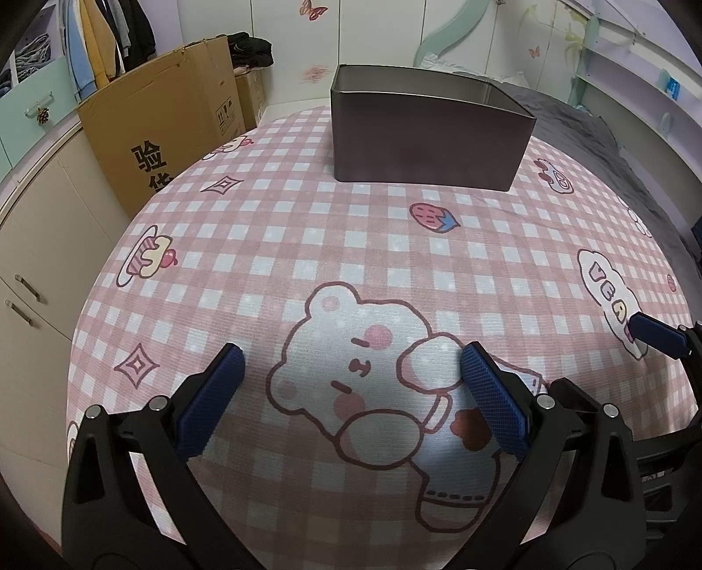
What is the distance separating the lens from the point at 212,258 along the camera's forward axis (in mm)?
143

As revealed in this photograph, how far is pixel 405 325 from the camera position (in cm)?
12.1

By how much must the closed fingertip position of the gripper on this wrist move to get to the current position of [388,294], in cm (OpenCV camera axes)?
(1.7, -2.3, 0.0)

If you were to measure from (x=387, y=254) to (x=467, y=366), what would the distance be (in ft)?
0.236

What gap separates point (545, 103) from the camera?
0.857 meters

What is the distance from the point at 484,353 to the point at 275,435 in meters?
0.089

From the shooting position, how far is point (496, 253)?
0.147 metres

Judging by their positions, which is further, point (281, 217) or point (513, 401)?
point (281, 217)

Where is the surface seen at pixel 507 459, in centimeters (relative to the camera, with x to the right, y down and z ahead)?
(6.6, 8.0, 8.0)

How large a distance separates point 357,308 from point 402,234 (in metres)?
0.055

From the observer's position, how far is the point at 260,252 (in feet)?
0.480

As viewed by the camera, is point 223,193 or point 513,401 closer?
point 513,401

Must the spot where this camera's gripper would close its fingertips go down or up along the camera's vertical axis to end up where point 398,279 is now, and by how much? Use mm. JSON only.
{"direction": "up", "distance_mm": 30}

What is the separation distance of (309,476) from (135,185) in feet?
3.078

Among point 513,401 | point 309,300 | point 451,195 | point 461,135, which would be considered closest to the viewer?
point 513,401

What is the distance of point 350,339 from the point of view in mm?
117

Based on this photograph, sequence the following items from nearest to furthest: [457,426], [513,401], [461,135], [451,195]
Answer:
[513,401], [457,426], [461,135], [451,195]

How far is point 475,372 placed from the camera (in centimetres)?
9.3

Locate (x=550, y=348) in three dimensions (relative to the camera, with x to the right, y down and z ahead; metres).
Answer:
(0.103, 0.041, 0.110)

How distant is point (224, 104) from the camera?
637 millimetres

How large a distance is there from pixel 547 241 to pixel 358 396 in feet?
0.525

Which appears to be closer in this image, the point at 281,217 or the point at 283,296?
the point at 283,296

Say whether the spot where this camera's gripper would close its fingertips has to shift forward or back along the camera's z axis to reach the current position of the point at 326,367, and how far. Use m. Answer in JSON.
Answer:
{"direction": "back", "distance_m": 0.021}

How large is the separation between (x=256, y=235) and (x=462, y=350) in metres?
0.128

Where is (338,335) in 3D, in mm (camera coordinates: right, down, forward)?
(-6, 29, 118)

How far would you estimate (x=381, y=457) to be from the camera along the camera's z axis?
3.37 inches

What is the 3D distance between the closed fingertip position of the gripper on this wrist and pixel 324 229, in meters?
0.066
